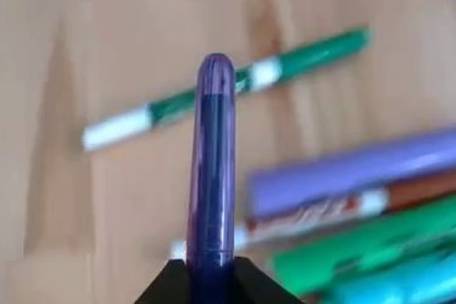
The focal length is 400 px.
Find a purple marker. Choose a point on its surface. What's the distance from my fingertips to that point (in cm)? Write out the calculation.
Where the fingertips would meet: pixel (210, 275), depth ≈ 10.9 cm
Purple marker: pixel (340, 174), depth ≈ 16.3 cm
Ahead = object depth − fingertip depth = 16.3 − 10.9 = 5.4 cm
Right of the fingertips ≈ 5.8 cm
Down from the fingertips ≈ -3.2 cm
Distance = √(ahead² + right² + down²) = √(5.4² + 5.8² + (-3.2)²) = 8.5 cm
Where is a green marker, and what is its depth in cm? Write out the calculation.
Pixel: (414, 231)
Opposite edges: (407, 211), (421, 252)
Size in pixels = √((421 − 407)² + (252 − 211)²) = 43 px
True size ≈ 1.7 cm
Distance = focal length × true size ÷ size in pixels = 400 × 1.7 ÷ 43 = 15.8 cm
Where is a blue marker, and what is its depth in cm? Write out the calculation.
Pixel: (367, 300)
Opposite edges: (436, 251), (452, 297)
Size in pixels = √((452 − 436)² + (297 − 251)²) = 49 px
True size ≈ 1.8 cm
Distance = focal length × true size ÷ size in pixels = 400 × 1.8 ÷ 49 = 14.7 cm
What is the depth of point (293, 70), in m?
0.18
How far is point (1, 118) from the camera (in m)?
0.18
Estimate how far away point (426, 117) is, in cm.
18.3
